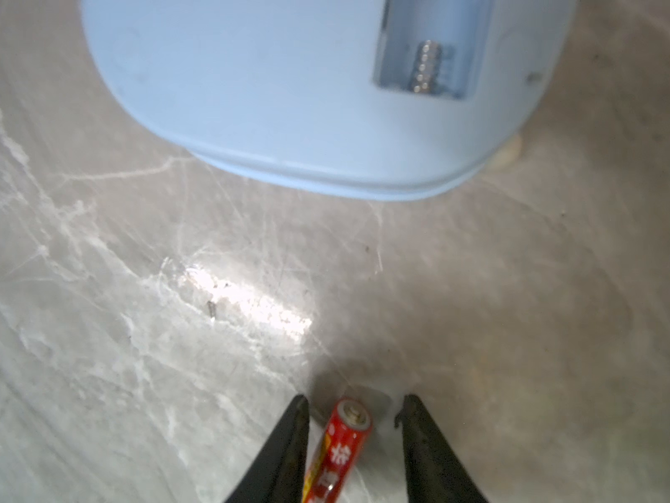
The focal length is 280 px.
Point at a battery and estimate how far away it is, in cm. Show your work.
Location: (344, 444)
Endpoints: (319, 446), (355, 462)
Span in the image = sqrt((355 - 319)^2 + (462 - 446)^2) = 39 px
Real span: about 1.3 cm
Depth = focal length * real span / span in the image = 280 * 1.3 / 39 = 9.3 cm
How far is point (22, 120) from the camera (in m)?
0.10
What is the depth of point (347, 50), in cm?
4.8
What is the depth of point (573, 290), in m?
0.09
